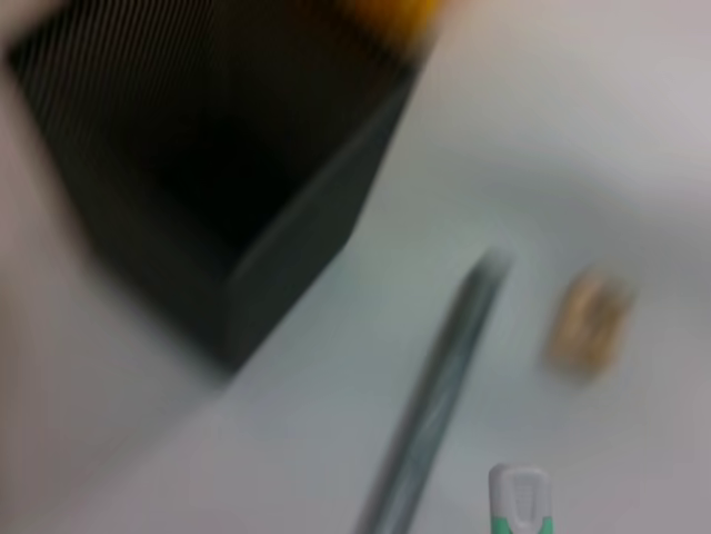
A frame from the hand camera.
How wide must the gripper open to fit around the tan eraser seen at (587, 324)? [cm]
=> 2.5
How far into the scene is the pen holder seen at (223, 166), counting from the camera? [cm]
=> 26.2
